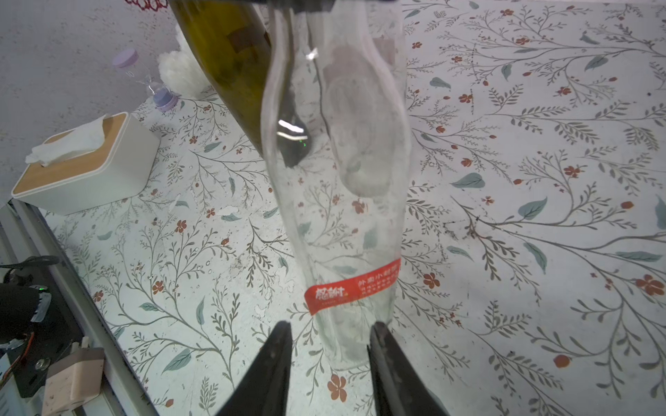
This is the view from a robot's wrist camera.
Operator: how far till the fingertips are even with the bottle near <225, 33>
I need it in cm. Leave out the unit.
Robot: 18.4
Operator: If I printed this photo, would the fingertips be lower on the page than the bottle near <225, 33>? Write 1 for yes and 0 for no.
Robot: 1
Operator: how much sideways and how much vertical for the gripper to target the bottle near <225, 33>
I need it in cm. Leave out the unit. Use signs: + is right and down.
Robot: -9.5, -12.1
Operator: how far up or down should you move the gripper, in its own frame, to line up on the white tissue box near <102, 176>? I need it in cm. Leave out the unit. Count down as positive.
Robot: 3.4
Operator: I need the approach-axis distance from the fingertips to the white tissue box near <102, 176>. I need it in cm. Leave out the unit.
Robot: 26.1
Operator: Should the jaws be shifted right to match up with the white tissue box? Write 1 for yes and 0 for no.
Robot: 0
